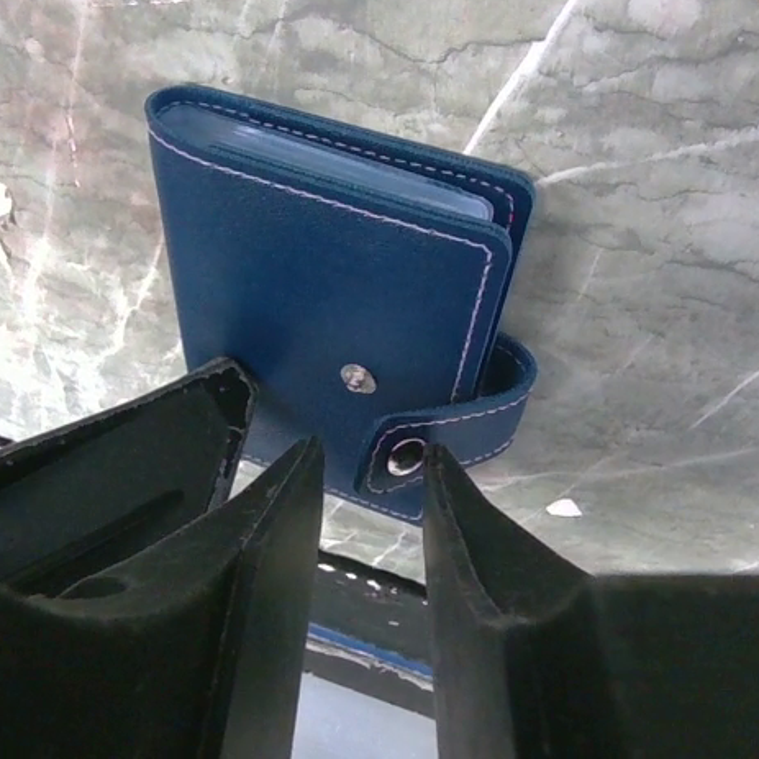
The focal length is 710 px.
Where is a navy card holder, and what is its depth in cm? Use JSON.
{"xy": [341, 230], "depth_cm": 13.2}
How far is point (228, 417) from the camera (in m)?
0.17
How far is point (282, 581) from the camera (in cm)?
9.9
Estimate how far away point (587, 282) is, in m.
0.14
